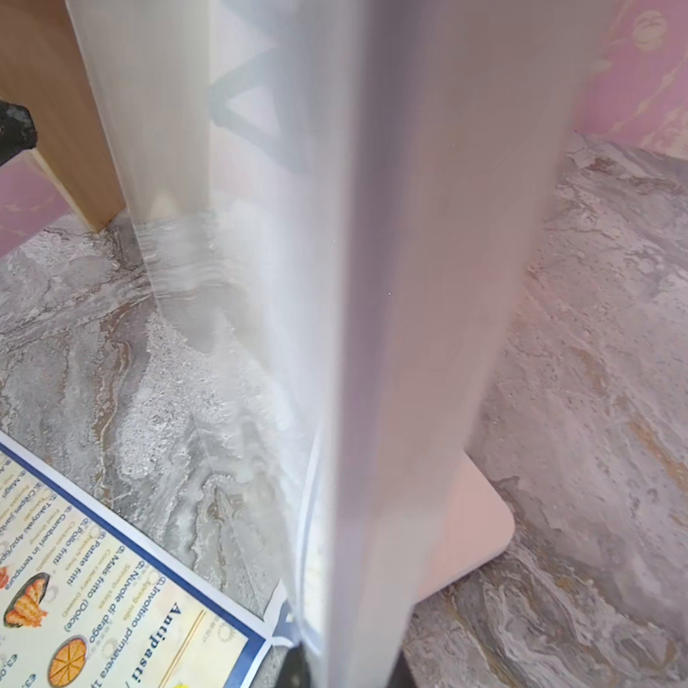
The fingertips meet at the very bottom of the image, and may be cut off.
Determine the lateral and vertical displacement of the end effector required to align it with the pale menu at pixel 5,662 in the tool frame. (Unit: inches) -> 7.2 in to the left; 5.7 in down
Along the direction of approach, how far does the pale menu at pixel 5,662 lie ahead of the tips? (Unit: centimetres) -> roughly 9.9 cm
